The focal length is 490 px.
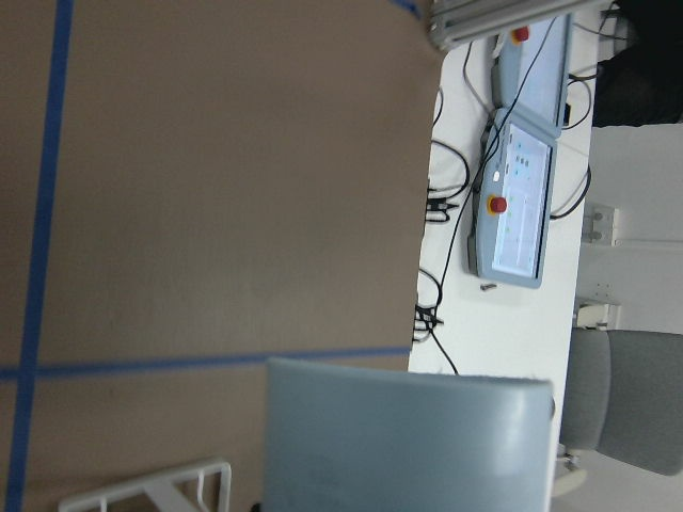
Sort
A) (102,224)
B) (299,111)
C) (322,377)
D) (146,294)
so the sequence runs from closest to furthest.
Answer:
1. (322,377)
2. (102,224)
3. (146,294)
4. (299,111)

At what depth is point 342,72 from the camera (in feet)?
1.637

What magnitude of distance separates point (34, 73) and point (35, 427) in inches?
9.43

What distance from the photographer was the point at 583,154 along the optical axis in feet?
3.675

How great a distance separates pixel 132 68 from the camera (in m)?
0.365

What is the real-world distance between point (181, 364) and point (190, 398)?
32 mm

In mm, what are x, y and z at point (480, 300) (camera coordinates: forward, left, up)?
(882, -247, -82)

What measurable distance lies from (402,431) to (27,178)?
0.324 metres

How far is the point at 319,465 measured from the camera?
0.115m

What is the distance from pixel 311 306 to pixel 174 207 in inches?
6.65

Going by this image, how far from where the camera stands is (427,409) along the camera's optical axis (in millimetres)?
107

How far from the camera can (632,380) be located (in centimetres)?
158.9

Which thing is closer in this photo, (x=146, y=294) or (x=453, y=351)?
(x=146, y=294)

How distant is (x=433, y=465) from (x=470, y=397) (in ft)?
0.054

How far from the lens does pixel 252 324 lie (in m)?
0.449

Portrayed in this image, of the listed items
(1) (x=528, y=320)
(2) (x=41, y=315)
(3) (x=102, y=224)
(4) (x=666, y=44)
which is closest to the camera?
(2) (x=41, y=315)

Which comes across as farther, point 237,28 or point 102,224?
point 237,28

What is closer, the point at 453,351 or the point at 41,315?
the point at 41,315

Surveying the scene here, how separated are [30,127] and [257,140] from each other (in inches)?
6.87

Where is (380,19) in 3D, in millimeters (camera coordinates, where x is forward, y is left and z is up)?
(530, -40, 252)

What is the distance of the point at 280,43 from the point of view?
448mm

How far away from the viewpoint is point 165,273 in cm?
39.2

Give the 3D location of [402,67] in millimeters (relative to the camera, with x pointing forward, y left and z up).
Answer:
(557, -68, 211)
